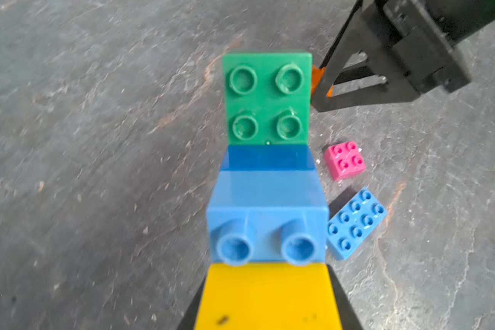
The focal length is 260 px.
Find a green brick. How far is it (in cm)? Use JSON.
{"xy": [266, 79], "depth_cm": 8.5}
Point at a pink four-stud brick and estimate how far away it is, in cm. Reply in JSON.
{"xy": [344, 162], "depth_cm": 26.6}
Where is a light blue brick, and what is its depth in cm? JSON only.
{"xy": [360, 217], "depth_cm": 24.4}
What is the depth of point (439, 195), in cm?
28.3
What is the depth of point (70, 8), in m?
0.352
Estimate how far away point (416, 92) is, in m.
0.168
